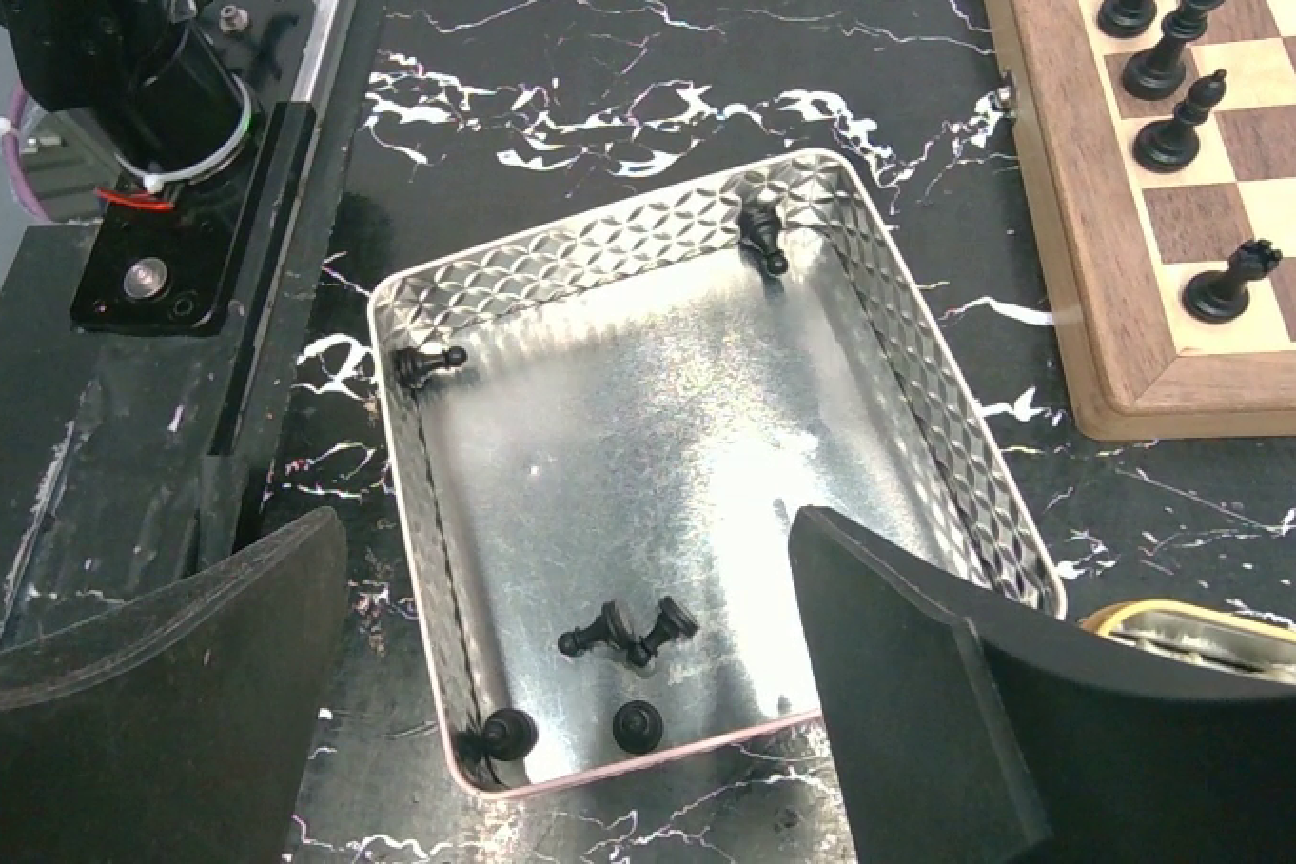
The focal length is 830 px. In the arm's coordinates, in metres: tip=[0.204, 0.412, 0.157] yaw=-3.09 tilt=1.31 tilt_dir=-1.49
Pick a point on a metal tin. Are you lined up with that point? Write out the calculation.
Metal tin: at (689, 396)
Where the gripper would land if lowered straight down: (620, 637)
Offset right in the image: about 0.027 m
Offset up in the image: about 0.086 m
Image right, in the arm's axes = (cos(yaw), sin(yaw)) = (cos(-3.09), sin(-3.09)) = (-0.999, -0.052)
Image up, in the arm's axes = (-sin(yaw), cos(yaw)) = (0.052, -0.999)
Move = offset right * image right + offset up * image up = 0.027 * (-0.999, -0.052) + 0.086 * (0.052, -0.999) = (-0.023, -0.087) m
Goal = tip + move = (0.204, 0.412) + (-0.023, -0.087) = (0.181, 0.325) m
Length of the move = sqrt((-0.023)^2 + (-0.087)^2) = 0.090 m
Lined up (within 0.02 m)? 0.090 >= 0.02, so no
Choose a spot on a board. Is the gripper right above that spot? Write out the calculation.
Board: at (1277, 373)
Where the gripper would land if lowered straight down: (620, 637)
Offset right in the image: about 0.206 m
Offset up in the image: about 0.068 m
Image right, in the arm's axes = (cos(yaw), sin(yaw)) = (cos(-3.09), sin(-3.09)) = (-0.999, -0.052)
Image up, in the arm's axes = (-sin(yaw), cos(yaw)) = (0.052, -0.999)
Move = offset right * image right + offset up * image up = 0.206 * (-0.999, -0.052) + 0.068 * (0.052, -0.999) = (-0.202, -0.079) m
Goal = tip + move = (0.204, 0.412) + (-0.202, -0.079) = (0.002, 0.333) m
Length of the move = sqrt((-0.202)^2 + (-0.079)^2) = 0.217 m
Lined up (within 0.02 m)? 0.217 >= 0.02, so no
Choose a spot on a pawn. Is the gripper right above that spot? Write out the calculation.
Pawn: at (1165, 149)
Where the gripper would land if lowered straight down: (620, 637)
Offset right in the image: about 0.192 m
Offset up in the image: about 0.150 m
Image right, in the arm's axes = (cos(yaw), sin(yaw)) = (cos(-3.09), sin(-3.09)) = (-0.999, -0.052)
Image up, in the arm's axes = (-sin(yaw), cos(yaw)) = (0.052, -0.999)
Move = offset right * image right + offset up * image up = 0.192 * (-0.999, -0.052) + 0.150 * (0.052, -0.999) = (-0.184, -0.160) m
Goal = tip + move = (0.204, 0.412) + (-0.184, -0.160) = (0.020, 0.252) m
Length of the move = sqrt((-0.184)^2 + (-0.160)^2) = 0.244 m
Lined up (within 0.02 m)? 0.244 >= 0.02, so no
